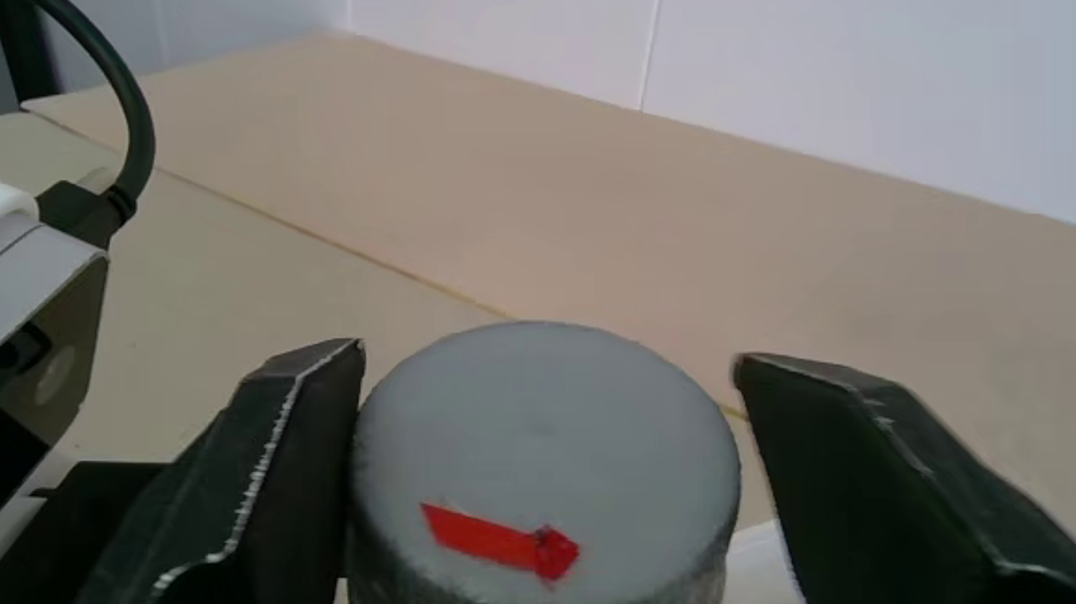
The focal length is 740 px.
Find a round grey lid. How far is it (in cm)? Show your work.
Position in the image: (543, 415)
Opposite edges: (352, 479), (727, 548)
Size in pixels = sqrt((727 - 352)**2 + (548 - 479)**2) = 381 px
Actual size ~ 4.1 cm
Depth = focal length * actual size / size in pixels = 740 * 4.1 / 381 = 8.0 cm
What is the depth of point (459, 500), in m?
0.076
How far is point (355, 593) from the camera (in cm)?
8.3
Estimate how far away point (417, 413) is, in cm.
8.7
